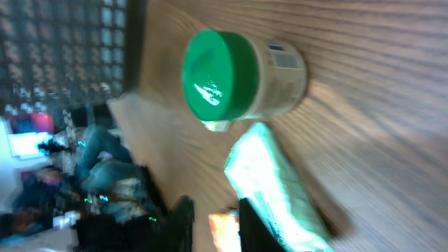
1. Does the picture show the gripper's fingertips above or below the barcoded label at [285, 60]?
below
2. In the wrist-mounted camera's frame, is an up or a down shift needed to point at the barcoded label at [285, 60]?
up
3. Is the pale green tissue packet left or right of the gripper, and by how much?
36 millimetres right
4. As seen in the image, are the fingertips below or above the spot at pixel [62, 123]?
below
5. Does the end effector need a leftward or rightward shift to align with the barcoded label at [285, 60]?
right
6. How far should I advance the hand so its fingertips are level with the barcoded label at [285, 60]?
101 millimetres
